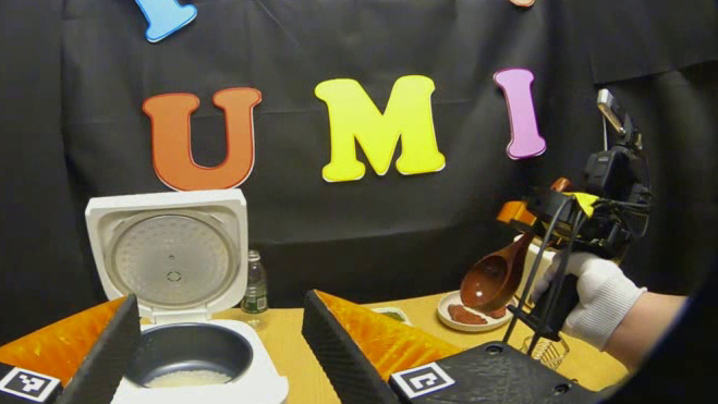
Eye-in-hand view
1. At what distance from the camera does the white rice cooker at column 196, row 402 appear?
around 11.1 inches
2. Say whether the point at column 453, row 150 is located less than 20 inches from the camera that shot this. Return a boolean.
false
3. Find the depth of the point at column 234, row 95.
around 30.3 inches
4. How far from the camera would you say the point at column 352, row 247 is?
around 34.3 inches
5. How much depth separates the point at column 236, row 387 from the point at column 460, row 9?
around 20.3 inches
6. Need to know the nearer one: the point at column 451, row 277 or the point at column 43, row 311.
the point at column 43, row 311
